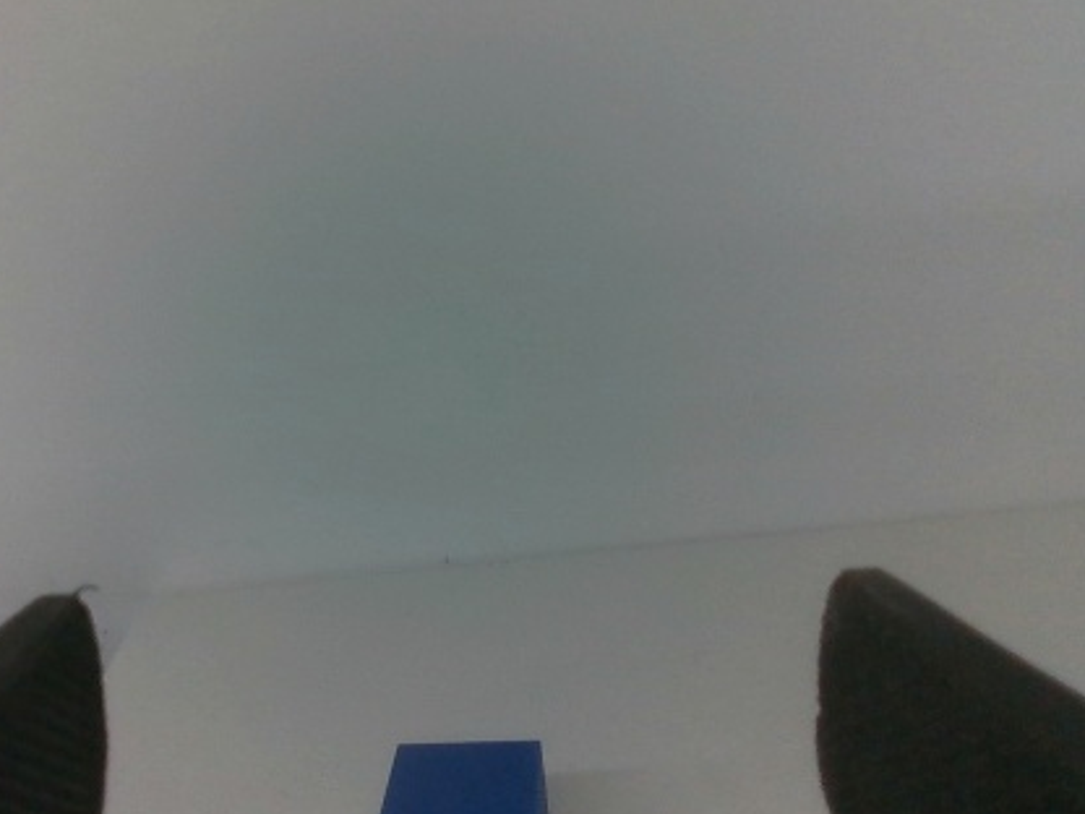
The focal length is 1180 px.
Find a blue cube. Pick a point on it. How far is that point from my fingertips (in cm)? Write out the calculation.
Where the fingertips would meet: at (461, 673), depth ≈ 11.9 cm
Blue cube: at (465, 791), depth ≈ 38.3 cm
Ahead = object depth - fingertip depth = 38.3 - 11.9 = 26.4 cm
Right of the fingertips ≈ 1.0 cm
Down from the fingertips ≈ 10.7 cm
Distance = sqrt(ahead^2 + right^2 + down^2) = sqrt(26.4^2 + 1.0^2 + 10.7^2) = 28.5 cm
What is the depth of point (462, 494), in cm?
64.8
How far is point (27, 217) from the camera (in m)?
0.605
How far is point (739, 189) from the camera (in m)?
0.592
